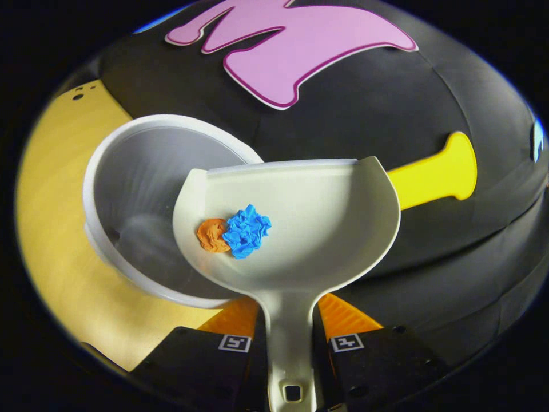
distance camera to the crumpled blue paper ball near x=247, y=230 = 172 mm
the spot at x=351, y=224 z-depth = 163 mm
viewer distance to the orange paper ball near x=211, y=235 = 169 mm
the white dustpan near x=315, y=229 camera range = 170 mm
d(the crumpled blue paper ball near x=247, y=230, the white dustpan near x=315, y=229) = 66 mm
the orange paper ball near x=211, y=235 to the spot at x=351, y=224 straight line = 136 mm
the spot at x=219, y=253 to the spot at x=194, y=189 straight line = 84 mm
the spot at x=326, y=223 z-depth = 170 mm
